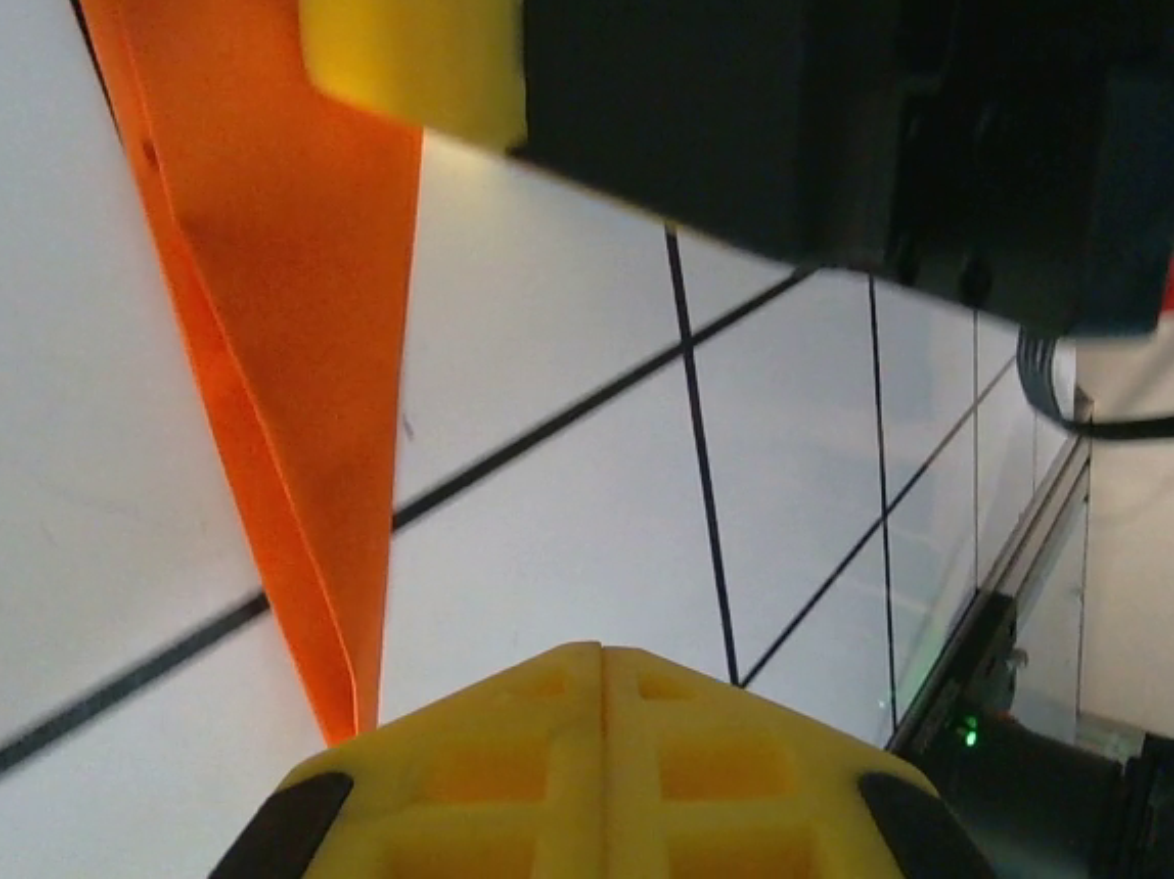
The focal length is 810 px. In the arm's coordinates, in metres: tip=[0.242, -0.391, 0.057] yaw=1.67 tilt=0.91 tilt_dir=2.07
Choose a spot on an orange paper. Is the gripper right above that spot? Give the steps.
Orange paper: at (279, 193)
Spot straight below the gripper: (364, 590)
Offset right in the image ≈ -0.010 m
Offset up in the image ≈ 0.058 m
Image right, in the arm's axes = (cos(yaw), sin(yaw)) = (cos(1.67), sin(1.67)) = (-0.099, 0.995)
Image up, in the arm's axes = (-sin(yaw), cos(yaw)) = (-0.995, -0.099)
Move = offset right × image right + offset up × image up = -0.010 × (-0.099, 0.995) + 0.058 × (-0.995, -0.099) = (-0.057, -0.016) m
New position = tip + move = (0.242, -0.391) + (-0.057, -0.016) = (0.185, -0.407) m
Length of the move = √((-0.057)² + (-0.016)²) = 0.059 m
Lined up (within 0.02 m)? 0.059 ≥ 0.02, so no
